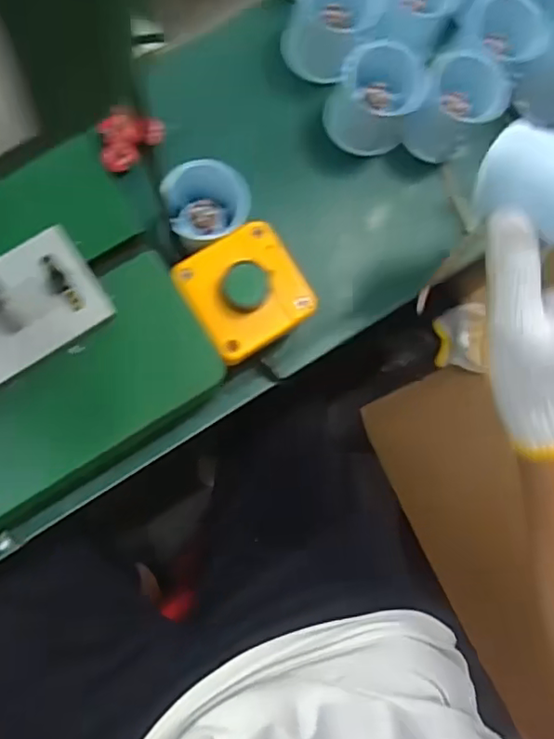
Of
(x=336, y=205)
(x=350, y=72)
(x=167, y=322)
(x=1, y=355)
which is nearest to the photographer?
(x=1, y=355)

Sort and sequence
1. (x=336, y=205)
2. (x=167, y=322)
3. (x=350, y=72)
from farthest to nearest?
(x=336, y=205) → (x=350, y=72) → (x=167, y=322)

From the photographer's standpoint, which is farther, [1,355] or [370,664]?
[370,664]

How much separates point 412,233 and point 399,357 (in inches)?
29.15

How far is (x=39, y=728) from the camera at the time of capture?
1.545 feet

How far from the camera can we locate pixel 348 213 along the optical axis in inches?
17.71

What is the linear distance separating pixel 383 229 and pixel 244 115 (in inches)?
5.13

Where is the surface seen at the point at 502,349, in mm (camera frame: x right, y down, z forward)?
(127, -11, 341)

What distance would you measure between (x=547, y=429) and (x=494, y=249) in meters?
0.114

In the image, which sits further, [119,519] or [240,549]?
[119,519]

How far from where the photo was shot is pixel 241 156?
43.1cm

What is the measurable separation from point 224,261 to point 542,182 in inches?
7.00

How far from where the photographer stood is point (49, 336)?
318 mm

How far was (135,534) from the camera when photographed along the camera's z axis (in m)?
0.858

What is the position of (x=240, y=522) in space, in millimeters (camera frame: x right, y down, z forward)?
(-40, 165, 620)

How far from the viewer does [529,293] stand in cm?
32.3

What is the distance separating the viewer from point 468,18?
43.0 centimetres

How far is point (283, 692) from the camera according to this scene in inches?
16.70

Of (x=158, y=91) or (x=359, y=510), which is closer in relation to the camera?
(x=158, y=91)

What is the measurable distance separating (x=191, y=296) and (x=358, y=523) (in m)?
0.496

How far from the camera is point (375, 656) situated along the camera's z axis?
1.570 feet

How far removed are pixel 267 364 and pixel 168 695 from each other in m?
0.296

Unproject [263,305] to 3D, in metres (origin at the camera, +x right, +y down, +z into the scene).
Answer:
(-0.008, -0.038, 0.356)
